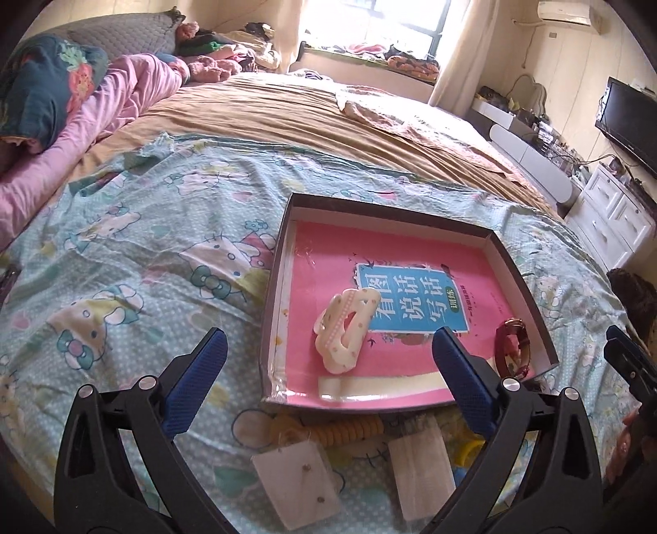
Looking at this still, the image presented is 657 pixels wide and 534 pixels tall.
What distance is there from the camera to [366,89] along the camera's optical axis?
1.264 meters

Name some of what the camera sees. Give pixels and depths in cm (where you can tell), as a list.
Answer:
- TV (633, 119)
- light blue Hello Kitty sheet (122, 254): 22.0 cm
- yellow coil hair tie (348, 428)
- red-strapped watch (513, 347): 22.8 cm
- shallow dark box (393, 214): 30.8 cm

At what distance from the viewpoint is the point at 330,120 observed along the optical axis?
2.128 ft

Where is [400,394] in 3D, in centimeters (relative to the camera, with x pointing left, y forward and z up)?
(-5.9, 17.9, -10.8)

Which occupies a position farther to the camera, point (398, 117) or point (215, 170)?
point (398, 117)

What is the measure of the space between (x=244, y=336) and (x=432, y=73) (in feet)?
9.839

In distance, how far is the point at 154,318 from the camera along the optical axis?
0.578 feet

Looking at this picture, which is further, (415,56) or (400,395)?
(415,56)

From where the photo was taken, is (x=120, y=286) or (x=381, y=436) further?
(x=120, y=286)

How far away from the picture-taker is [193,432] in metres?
0.126

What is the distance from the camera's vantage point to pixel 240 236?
26.8 centimetres

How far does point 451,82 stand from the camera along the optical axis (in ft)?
6.304

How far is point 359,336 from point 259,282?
0.107 metres

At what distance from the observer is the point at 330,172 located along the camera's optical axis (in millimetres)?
425

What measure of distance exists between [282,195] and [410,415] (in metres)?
0.305

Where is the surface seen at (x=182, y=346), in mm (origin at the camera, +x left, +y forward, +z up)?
(116, 170, -67)

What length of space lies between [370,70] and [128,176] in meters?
2.695

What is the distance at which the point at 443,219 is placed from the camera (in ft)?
1.038
